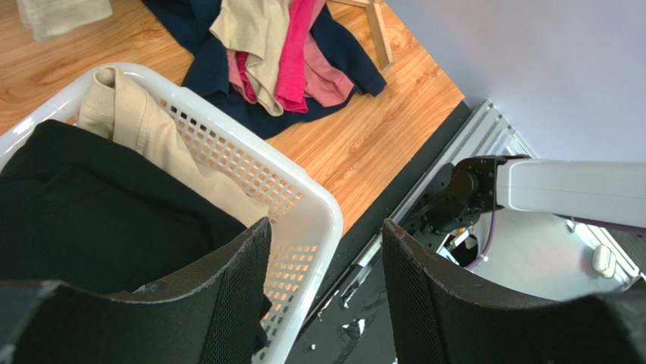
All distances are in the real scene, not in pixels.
how far the spot at pixel 24,189 from the spot at pixel 280,346
20.6 cm.
Which one is deeper in the image, the spot at pixel 280,346 or the spot at pixel 509,211?
The spot at pixel 509,211.
What's the spatial distance between the spot at pixel 509,211 and the spot at pixel 499,252?
8.9 cm.
Which one is closer up, the spot at pixel 499,252 or the spot at pixel 24,189?
The spot at pixel 24,189.
Tell me the distance between the camera and the spot at pixel 584,259.
64.6 cm.
Which of these two is further from the camera: the spot at pixel 567,280, the spot at pixel 35,224?
The spot at pixel 567,280.
